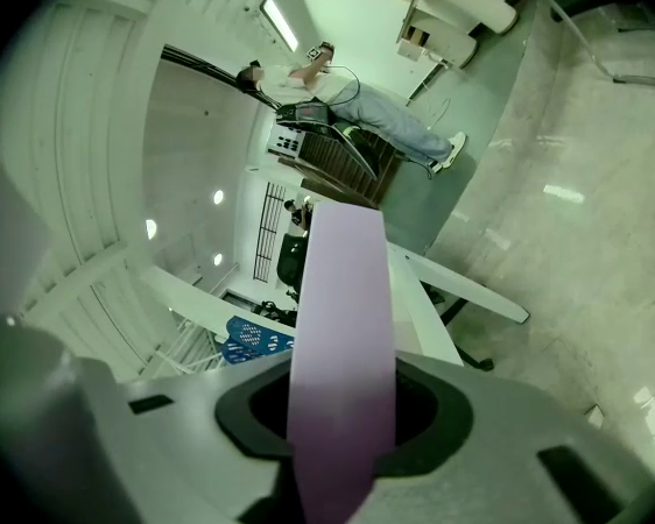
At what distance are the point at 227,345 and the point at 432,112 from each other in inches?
106.32

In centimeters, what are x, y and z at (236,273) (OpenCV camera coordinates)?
(-459.3, 55.1, 838.4)

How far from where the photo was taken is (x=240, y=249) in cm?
802.7

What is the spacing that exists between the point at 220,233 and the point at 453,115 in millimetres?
8490

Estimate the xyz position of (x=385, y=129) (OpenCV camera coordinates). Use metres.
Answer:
(0.354, -0.854, 0.933)

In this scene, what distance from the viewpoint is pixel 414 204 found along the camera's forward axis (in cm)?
136.8

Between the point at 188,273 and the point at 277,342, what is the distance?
7.638m

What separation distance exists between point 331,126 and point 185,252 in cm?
723.1

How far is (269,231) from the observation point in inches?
291.33

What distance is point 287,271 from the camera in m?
1.096

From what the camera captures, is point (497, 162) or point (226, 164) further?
point (226, 164)

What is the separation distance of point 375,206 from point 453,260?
187.6 cm

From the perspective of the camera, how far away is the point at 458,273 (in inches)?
34.40

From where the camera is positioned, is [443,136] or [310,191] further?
[310,191]

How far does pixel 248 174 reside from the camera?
659.8 cm

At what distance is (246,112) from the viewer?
5.024 metres

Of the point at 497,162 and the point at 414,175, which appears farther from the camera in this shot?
the point at 414,175

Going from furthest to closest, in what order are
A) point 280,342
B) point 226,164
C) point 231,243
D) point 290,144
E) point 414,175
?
point 231,243
point 290,144
point 226,164
point 414,175
point 280,342

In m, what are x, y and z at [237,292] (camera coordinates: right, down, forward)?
(-4.207, 1.423, 7.731)

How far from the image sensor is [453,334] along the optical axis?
81.0 centimetres

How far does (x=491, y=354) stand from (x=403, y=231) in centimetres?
111.4

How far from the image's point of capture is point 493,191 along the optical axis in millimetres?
650

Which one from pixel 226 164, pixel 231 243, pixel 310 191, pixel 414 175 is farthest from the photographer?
pixel 231 243
